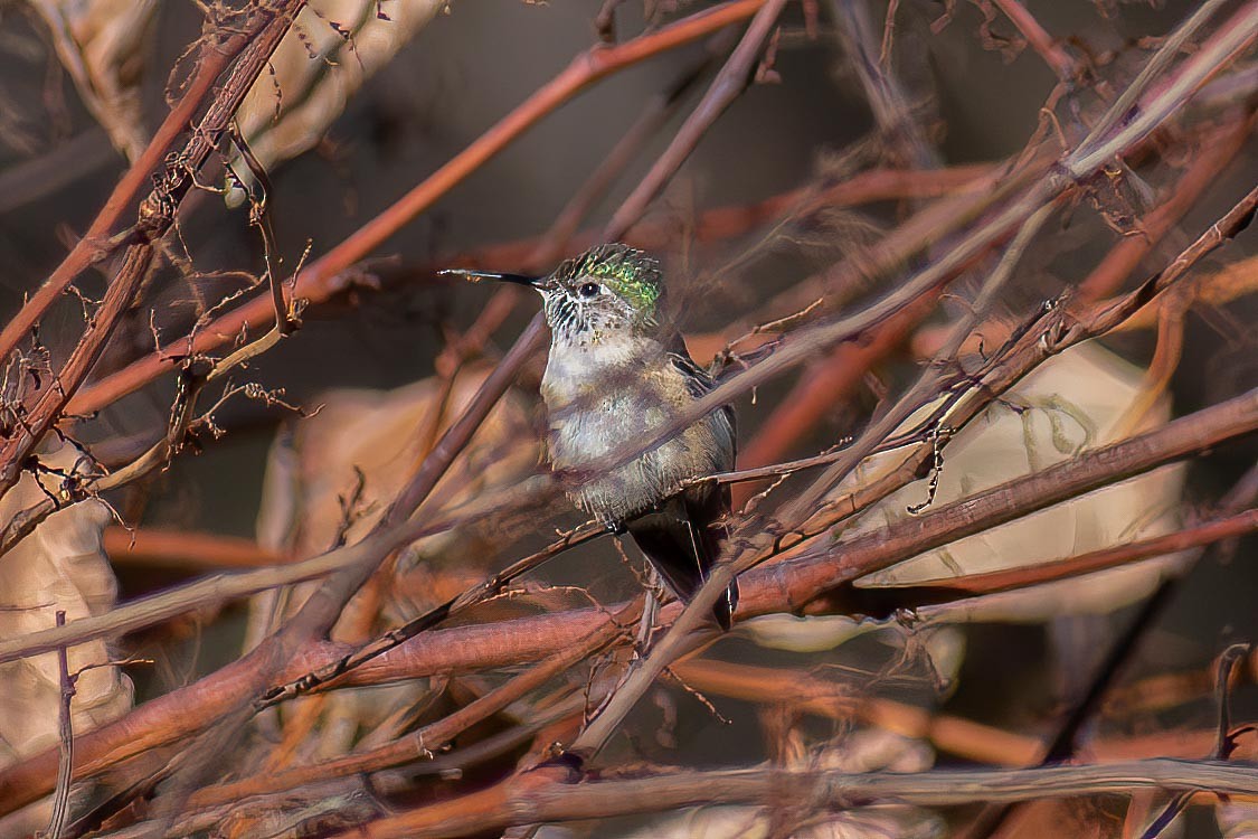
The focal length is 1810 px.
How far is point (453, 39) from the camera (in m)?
0.39
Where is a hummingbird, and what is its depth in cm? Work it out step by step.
Location: (627, 406)
Edges: (575, 260), (726, 629)
Size in the image = sqrt((726 - 575)^2 + (629 - 260)^2) = 399 px
True size ≈ 6.7 cm
Distance from the camera = focal length * true size / size in the image = 1810 * 6.7 / 399 = 30.4 cm
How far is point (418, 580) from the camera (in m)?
0.32
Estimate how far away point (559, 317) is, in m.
0.31
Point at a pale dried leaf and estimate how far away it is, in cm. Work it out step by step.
Location: (1055, 531)
Edges: (858, 584), (1167, 403)
Size in the image = sqrt((1167 - 858)^2 + (584 - 403)^2) = 358 px
True size ≈ 7.0 cm
Distance from the camera = focal length * true size / size in the image = 1810 * 7.0 / 358 = 35.4 cm
